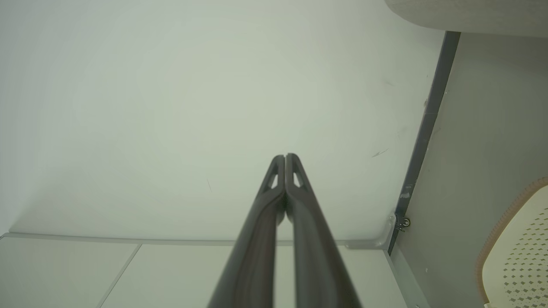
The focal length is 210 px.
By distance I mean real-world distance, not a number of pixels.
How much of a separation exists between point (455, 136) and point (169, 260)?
4.184 ft

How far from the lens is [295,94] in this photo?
0.74 m

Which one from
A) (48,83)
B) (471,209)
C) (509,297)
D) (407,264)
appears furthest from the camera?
(407,264)

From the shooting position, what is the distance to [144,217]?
1.03 meters

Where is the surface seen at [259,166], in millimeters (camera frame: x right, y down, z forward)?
(-61, 51, 880)

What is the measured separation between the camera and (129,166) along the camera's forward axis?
891 mm

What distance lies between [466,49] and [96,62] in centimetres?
114.2

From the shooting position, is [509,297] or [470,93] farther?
[470,93]

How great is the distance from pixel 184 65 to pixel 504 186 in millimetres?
961

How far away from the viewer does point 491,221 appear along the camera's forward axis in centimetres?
54.0

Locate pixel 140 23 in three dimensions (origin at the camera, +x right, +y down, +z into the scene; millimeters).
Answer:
(-390, -380, 640)

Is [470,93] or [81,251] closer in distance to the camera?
[470,93]

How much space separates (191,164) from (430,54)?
0.92m

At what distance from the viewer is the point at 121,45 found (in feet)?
2.19

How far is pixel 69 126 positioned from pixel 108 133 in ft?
0.50

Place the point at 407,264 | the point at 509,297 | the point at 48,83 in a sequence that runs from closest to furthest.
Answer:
the point at 509,297 < the point at 48,83 < the point at 407,264

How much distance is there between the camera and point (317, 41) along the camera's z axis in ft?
2.18

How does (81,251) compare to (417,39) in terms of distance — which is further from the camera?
(81,251)

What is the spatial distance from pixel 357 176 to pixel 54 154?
1.27 metres

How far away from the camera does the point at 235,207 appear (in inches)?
38.96

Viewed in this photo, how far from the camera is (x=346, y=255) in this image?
100.6cm

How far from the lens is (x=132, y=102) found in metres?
0.76

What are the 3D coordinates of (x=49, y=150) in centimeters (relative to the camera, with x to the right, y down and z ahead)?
(-93.2, -1.7, 85.9)
